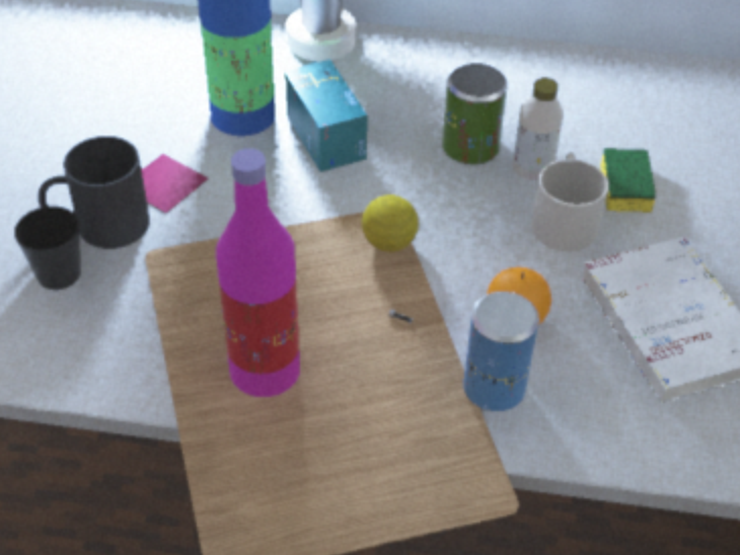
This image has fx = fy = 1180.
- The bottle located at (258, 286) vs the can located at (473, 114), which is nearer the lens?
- The bottle
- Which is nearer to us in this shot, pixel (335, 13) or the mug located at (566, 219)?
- The mug located at (566, 219)
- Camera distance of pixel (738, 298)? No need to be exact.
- 1.4 m
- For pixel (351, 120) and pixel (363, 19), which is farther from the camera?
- Pixel (363, 19)
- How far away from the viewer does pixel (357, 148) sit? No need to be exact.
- 1.5 m
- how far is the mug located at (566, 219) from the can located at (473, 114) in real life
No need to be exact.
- 0.2 m
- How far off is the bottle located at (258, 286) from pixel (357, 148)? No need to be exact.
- 0.4 m
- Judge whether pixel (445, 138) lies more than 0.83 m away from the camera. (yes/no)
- Yes
